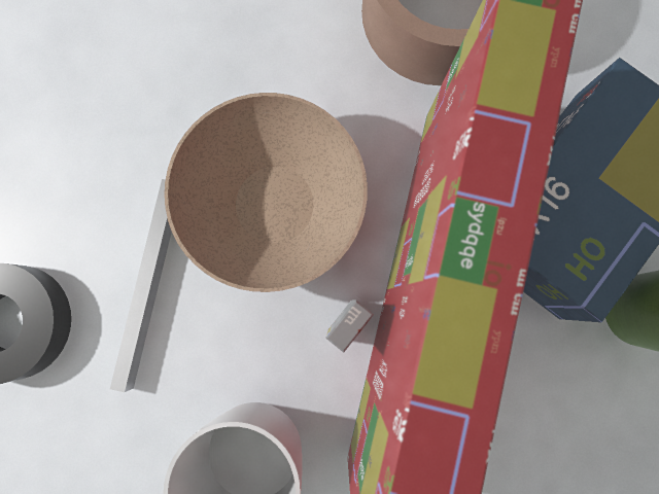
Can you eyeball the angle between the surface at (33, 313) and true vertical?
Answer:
Roughly 90°.
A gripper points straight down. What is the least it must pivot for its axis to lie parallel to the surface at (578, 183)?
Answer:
Roughly 90°.
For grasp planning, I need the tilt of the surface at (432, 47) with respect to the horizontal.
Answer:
Roughly 89°.
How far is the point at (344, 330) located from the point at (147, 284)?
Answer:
Roughly 5 inches.
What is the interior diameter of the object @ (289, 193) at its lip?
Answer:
Roughly 4 inches.
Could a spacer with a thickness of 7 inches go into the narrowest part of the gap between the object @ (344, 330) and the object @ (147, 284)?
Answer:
No.
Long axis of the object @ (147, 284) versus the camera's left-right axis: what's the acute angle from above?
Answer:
Roughly 78°.
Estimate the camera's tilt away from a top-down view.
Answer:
Roughly 6°.
